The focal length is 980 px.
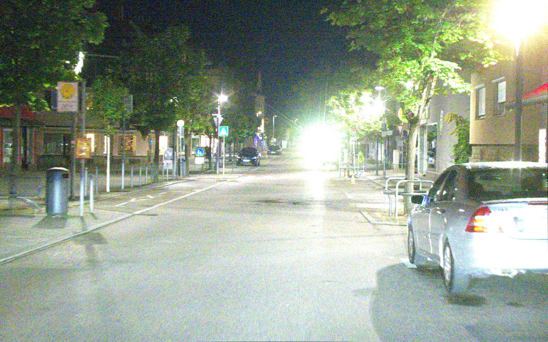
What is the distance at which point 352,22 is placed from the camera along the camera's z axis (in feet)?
73.5

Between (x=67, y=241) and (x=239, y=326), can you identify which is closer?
(x=239, y=326)

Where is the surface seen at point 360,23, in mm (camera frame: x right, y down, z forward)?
(2033, -3309, 22563)

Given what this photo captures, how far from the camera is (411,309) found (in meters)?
9.54

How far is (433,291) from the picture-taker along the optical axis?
35.7 ft

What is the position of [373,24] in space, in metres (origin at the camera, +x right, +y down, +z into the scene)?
(2.73, -3.81, 26.28)

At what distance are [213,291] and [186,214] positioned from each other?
1266cm

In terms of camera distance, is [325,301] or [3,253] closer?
[325,301]

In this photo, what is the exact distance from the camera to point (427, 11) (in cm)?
2087

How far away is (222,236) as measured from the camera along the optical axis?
17.2m

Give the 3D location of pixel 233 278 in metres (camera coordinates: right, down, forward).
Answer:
(-0.47, 1.31, 11.69)

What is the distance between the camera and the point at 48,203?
25266 mm

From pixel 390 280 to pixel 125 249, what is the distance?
16.6 feet

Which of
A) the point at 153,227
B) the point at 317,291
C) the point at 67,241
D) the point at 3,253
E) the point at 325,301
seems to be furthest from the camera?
the point at 153,227

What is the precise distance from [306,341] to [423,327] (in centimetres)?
125

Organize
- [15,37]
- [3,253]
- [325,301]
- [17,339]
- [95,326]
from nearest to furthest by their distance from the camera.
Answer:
[17,339] < [95,326] < [325,301] < [3,253] < [15,37]

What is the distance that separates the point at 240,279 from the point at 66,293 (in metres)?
2.21

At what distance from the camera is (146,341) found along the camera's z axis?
779 centimetres

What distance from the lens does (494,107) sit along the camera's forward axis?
1433 inches

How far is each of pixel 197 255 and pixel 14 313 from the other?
17.3 feet

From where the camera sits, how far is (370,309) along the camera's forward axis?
9.41 meters

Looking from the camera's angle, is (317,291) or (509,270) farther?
(317,291)

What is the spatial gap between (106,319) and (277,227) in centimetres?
1069
